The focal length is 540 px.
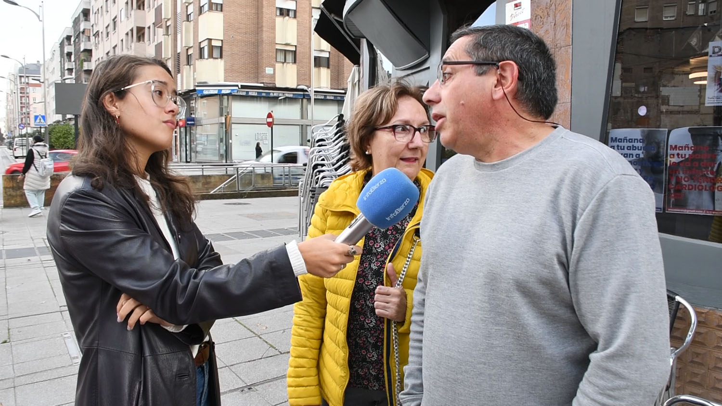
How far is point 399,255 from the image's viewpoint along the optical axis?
2.15 metres

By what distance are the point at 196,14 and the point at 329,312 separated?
3569 cm

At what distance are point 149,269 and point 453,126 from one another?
40.3 inches

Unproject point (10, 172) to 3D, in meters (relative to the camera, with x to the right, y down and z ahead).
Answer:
(-10.21, -0.88, 15.62)

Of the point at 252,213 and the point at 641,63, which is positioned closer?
the point at 641,63

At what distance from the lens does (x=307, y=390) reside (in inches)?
90.5

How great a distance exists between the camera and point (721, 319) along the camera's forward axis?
251 cm

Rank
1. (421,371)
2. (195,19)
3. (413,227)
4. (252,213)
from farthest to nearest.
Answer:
(195,19) → (252,213) → (413,227) → (421,371)

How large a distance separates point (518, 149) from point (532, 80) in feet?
0.66

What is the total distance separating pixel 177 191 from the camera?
215cm

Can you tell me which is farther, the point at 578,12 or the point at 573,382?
the point at 578,12

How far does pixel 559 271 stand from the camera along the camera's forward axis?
1338mm

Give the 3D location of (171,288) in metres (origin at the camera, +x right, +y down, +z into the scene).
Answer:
(-0.58, 0.26, 1.64)

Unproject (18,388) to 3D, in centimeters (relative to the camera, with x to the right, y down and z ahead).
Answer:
(-249, 135, 390)

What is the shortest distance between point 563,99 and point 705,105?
734mm

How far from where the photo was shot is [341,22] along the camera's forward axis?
855cm

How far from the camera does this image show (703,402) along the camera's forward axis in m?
2.10

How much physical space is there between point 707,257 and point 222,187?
52.1 ft

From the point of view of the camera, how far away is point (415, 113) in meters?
2.41

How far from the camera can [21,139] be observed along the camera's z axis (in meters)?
57.2

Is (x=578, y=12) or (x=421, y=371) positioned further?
(x=578, y=12)

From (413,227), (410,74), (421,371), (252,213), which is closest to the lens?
(421,371)

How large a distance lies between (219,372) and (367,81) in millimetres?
5363
